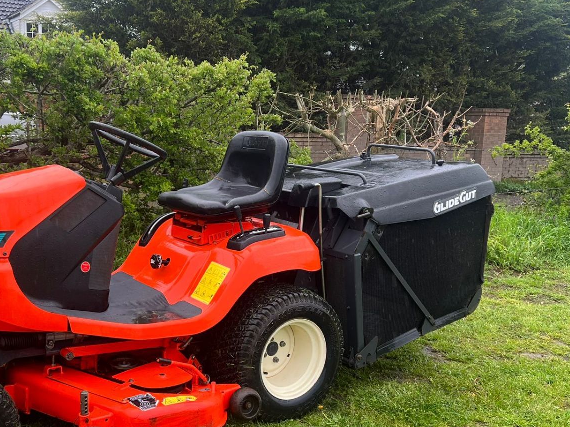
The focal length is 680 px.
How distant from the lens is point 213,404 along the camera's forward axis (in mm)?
3033

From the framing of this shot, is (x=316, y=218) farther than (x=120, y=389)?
Yes

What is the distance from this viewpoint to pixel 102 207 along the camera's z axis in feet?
10.0

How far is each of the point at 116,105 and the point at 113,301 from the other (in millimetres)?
2612

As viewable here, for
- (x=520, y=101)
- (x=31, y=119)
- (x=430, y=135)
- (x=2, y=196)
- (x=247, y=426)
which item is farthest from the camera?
(x=520, y=101)

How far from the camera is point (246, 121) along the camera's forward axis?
616 centimetres

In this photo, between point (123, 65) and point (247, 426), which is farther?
point (123, 65)

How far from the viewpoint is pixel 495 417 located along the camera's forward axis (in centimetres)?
376

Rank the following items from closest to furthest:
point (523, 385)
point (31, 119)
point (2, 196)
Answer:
point (2, 196)
point (523, 385)
point (31, 119)

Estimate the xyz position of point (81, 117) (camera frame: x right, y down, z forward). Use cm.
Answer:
(-160, -76, 529)

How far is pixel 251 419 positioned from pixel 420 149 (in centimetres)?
199

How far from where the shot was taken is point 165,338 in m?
3.31

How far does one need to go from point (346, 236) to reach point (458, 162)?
1296 mm

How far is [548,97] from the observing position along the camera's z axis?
19.0 meters

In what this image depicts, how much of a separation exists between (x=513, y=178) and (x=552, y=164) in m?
8.39

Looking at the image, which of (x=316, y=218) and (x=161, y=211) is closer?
(x=316, y=218)

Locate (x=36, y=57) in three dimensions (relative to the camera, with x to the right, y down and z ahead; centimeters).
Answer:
(-186, -117, 506)

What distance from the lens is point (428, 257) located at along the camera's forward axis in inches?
161

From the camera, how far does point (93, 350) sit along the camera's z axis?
3.12 meters

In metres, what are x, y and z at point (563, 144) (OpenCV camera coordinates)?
(7.71, -1.90, 19.89)

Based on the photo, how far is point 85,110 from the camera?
523cm

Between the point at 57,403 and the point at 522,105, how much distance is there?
58.2ft

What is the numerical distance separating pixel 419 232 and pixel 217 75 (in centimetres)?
262
